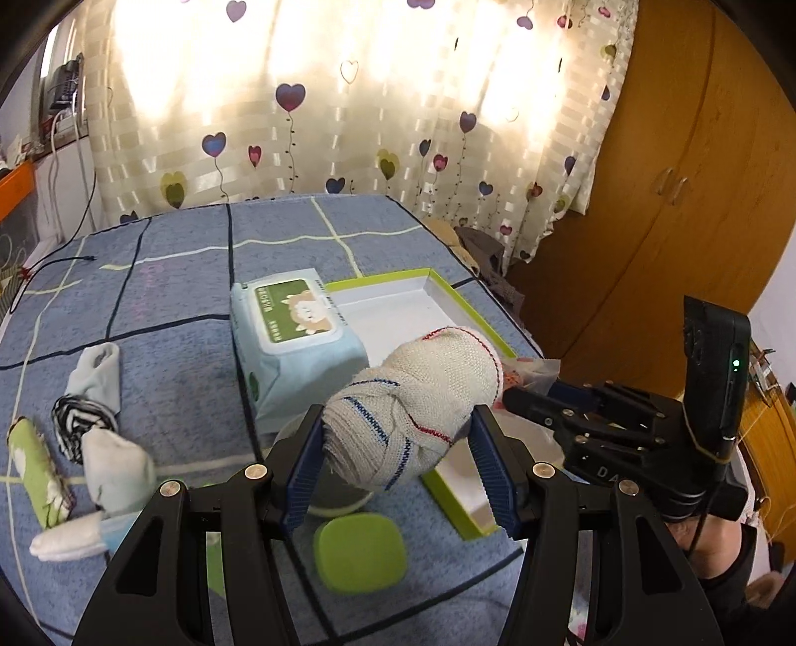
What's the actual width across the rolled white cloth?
To grasp the rolled white cloth, the gripper must open about 0.041 m.
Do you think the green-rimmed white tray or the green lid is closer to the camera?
Comparing how far the green-rimmed white tray and the green lid are from the camera, the nearer is the green lid.
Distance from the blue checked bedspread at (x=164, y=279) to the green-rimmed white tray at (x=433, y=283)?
The green-rimmed white tray and the blue checked bedspread are 0.360 m apart.
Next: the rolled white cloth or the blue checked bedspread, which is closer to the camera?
Between the rolled white cloth and the blue checked bedspread, the one that comes first in depth is the rolled white cloth.
